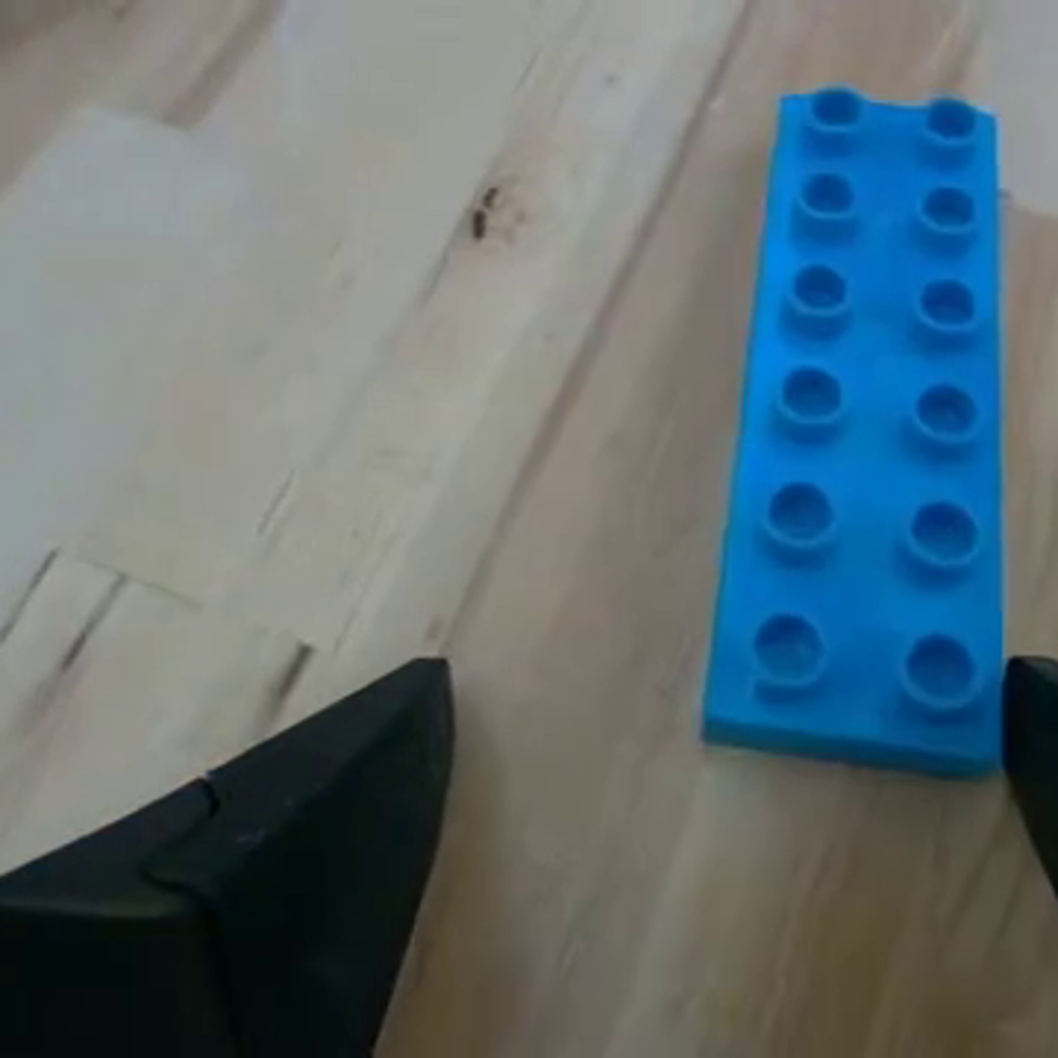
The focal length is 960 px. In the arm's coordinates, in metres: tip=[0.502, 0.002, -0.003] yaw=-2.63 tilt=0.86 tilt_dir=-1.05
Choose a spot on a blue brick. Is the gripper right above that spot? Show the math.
Blue brick: pixel (856, 656)
Where the gripper would land: (743, 703)
Gap right in the picture ≈ 0.013 m
Gap up in the picture ≈ 0.003 m
Picture right, in the arm's axes = (cos(yaw), sin(yaw)) = (cos(-2.63), sin(-2.63)) = (-0.872, -0.490)
Picture up, in the arm's axes = (-sin(yaw), cos(yaw)) = (0.490, -0.872)
Move = gap right × picture right + gap up × picture up = 0.013 × (-0.872, -0.490) + 0.003 × (0.490, -0.872) = (-0.010, -0.009) m
New position = tip + move = (0.502, 0.002) + (-0.010, -0.009) = (0.492, -0.007) m
Distance to move = √((-0.010)² + (-0.009)²) = 0.013 m
Lined up (within 0.02 m)? 0.013 < 0.02, so yes
